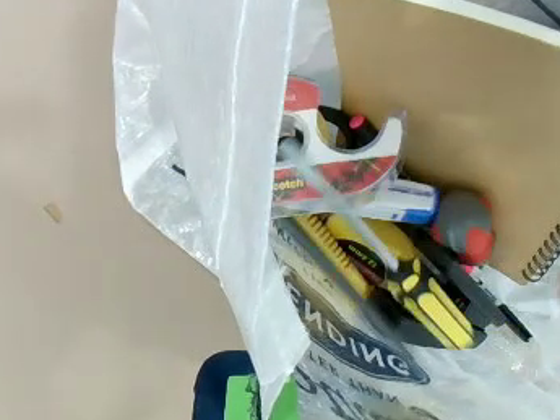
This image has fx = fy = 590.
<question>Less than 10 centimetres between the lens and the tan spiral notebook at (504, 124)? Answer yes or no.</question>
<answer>No.</answer>
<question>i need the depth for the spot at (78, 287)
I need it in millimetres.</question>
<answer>341</answer>
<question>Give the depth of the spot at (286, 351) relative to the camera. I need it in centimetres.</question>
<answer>13</answer>
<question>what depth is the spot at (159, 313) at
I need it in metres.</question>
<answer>0.36</answer>
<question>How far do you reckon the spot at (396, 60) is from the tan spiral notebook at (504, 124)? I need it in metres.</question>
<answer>0.05</answer>
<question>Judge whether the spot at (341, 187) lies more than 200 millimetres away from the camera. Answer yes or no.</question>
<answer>Yes.</answer>
